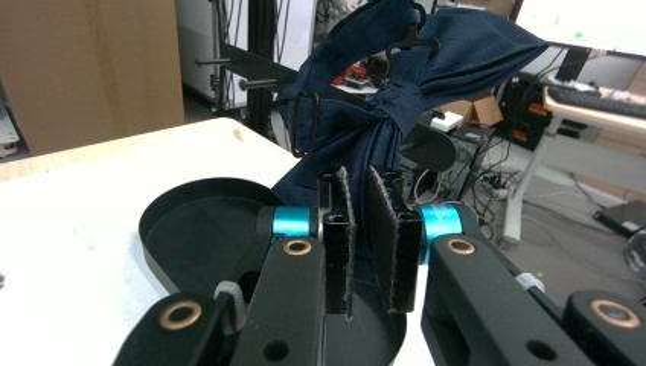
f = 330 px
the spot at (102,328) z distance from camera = 0.26 m.
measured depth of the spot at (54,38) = 1.44 m.
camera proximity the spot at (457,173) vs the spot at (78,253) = The spot at (78,253).
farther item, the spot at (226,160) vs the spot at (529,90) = The spot at (529,90).
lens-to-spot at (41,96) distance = 1.51 m.
